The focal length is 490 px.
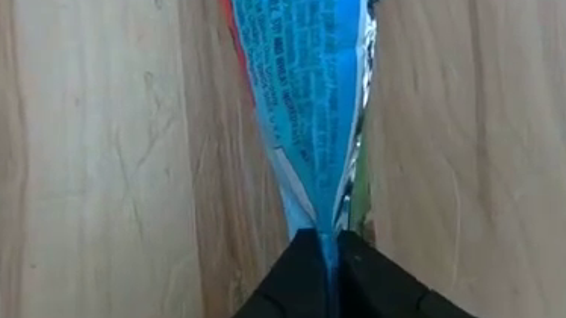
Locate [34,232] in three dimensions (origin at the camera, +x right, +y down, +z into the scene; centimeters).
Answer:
(-5.7, 1.7, 11.1)

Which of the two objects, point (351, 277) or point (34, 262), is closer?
point (351, 277)

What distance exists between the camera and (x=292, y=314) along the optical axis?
67 millimetres

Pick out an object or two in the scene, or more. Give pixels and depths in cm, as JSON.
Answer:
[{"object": "granola bar", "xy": [309, 62], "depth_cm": 9.1}]

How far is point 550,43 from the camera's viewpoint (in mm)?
122

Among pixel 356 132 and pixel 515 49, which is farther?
pixel 515 49

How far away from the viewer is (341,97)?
9.0cm

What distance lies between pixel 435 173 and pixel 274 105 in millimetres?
49

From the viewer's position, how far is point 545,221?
4.78 inches

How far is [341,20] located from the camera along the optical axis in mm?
90

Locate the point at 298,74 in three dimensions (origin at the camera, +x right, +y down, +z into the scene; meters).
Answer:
(0.003, -0.016, 0.091)

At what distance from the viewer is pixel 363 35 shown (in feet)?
0.296

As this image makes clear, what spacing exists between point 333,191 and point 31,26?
0.260 ft

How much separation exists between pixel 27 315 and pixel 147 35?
0.230 ft

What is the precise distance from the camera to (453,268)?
0.392 feet

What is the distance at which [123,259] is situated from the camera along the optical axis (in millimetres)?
113

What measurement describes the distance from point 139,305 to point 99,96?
4.9 cm
